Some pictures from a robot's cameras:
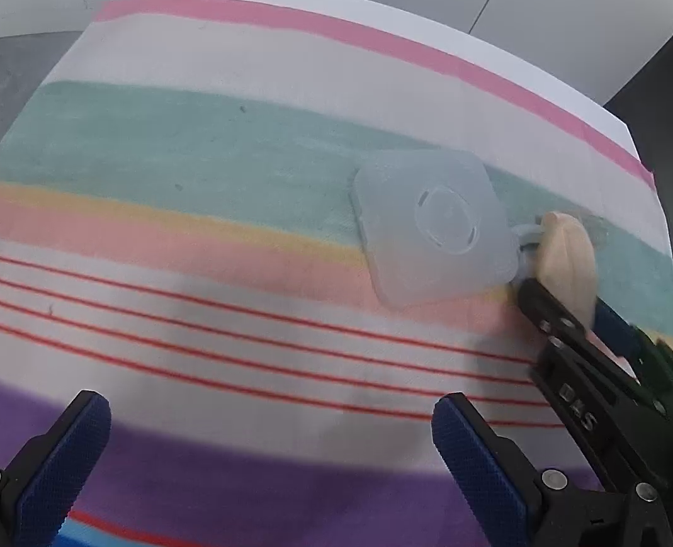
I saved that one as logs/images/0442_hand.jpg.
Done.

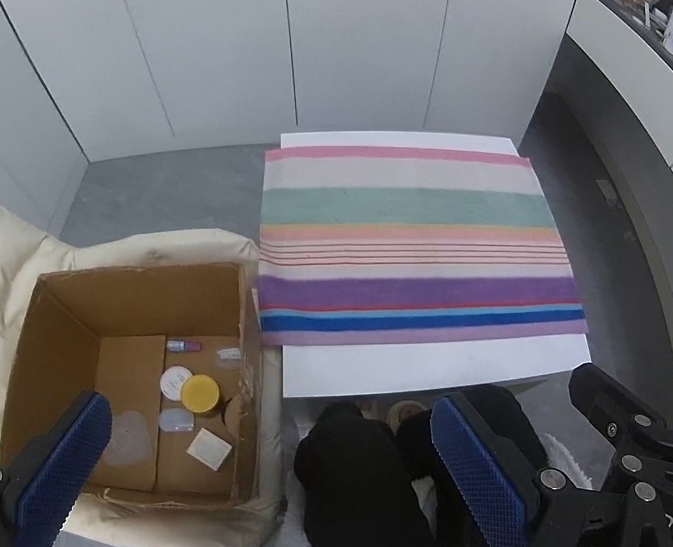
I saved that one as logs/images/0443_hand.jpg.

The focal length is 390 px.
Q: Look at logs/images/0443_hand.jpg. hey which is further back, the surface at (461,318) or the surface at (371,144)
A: The surface at (371,144)
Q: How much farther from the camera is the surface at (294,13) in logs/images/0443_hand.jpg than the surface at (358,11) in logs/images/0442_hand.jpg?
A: 26.3 in
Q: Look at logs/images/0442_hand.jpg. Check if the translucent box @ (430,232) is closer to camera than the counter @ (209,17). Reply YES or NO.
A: YES
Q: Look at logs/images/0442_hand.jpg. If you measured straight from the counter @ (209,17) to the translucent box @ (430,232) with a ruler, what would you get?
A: 8.9 in
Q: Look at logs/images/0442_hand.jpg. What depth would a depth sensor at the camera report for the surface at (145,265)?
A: 6.7 in
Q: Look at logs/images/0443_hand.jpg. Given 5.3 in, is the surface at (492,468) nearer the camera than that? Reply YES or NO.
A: YES
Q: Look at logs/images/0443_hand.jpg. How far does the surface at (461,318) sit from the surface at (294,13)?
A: 37.2 in
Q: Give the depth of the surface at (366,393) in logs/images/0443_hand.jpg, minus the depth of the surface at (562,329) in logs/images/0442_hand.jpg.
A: 15.4 in
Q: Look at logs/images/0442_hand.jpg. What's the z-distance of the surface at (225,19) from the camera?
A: 9.4 in
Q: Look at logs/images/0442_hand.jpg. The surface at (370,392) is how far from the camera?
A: 7.1 in
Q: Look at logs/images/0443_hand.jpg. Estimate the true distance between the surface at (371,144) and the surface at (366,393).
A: 20.0 in
